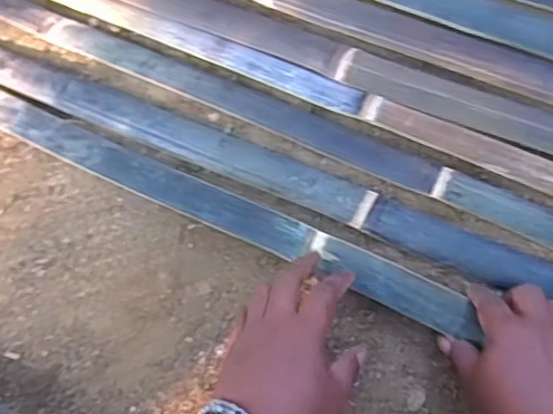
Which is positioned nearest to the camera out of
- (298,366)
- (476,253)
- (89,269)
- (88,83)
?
(298,366)

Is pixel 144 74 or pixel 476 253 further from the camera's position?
pixel 144 74

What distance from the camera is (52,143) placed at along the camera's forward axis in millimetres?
661

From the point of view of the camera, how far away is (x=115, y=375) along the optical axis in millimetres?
575

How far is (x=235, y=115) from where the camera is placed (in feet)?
2.141

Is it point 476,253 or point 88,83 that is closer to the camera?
point 476,253

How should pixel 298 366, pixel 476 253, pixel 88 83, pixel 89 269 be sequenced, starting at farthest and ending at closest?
1. pixel 88 83
2. pixel 89 269
3. pixel 476 253
4. pixel 298 366

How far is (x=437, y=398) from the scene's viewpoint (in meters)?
0.514

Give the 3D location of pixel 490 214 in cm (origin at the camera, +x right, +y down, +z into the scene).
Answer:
(19.3, 0.7, 55.4)

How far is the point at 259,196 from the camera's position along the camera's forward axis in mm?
621

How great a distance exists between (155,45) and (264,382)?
409mm

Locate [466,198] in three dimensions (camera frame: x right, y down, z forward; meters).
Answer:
(0.173, -0.008, 0.560)

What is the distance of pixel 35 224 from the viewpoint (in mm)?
651

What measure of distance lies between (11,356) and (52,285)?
69mm

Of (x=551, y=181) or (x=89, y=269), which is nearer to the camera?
(x=551, y=181)

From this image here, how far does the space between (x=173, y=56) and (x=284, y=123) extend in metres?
0.152

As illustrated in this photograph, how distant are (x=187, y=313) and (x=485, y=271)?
265mm

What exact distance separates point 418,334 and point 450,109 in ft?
0.703

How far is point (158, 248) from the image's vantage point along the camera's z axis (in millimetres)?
612

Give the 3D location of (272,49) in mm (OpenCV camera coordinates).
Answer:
(-3, -164, 655)

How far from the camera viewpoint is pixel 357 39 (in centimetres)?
64.5

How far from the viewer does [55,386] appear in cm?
58.7

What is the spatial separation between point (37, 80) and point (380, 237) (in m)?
0.402
